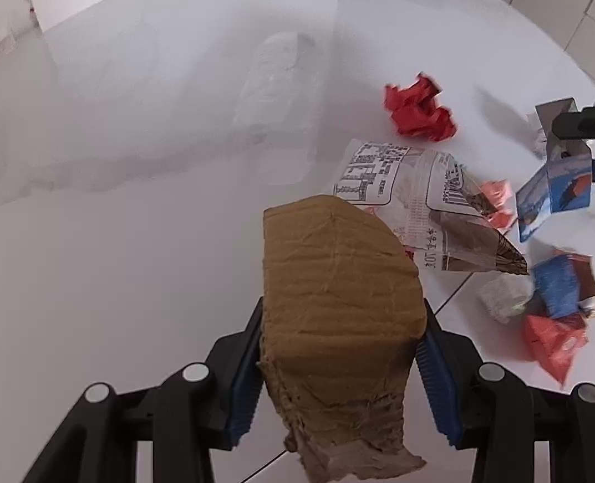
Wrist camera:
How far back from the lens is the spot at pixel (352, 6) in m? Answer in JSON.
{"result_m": 0.39}
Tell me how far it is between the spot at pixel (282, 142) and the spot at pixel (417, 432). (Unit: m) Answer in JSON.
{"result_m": 0.23}
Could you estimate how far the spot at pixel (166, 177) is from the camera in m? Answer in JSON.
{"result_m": 0.25}
